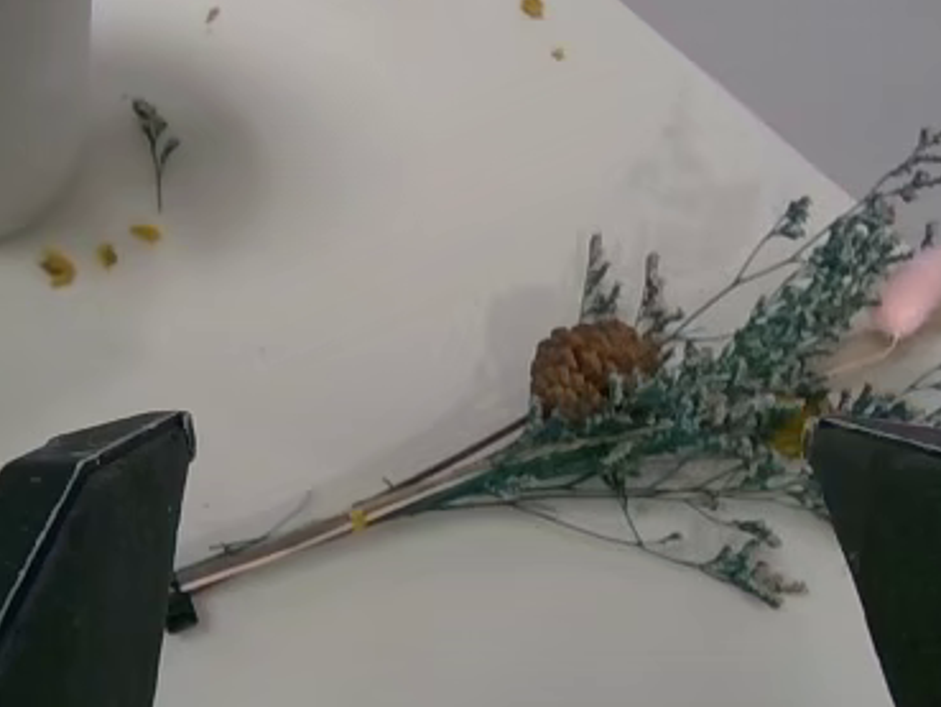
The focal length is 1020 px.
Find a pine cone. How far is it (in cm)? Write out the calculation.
Position in the image: (582, 358)
Opposite edges: (536, 398), (637, 329)
Apparent span = sqrt((637 - 536)^2 + (398 - 329)^2) = 122 px
True span ≈ 3.5 cm
Distance = focal length * true span / apparent span = 1020 * 3.5 / 122 = 29.3 cm
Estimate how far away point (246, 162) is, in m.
0.314
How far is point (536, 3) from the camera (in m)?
0.396
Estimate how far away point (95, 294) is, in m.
0.278
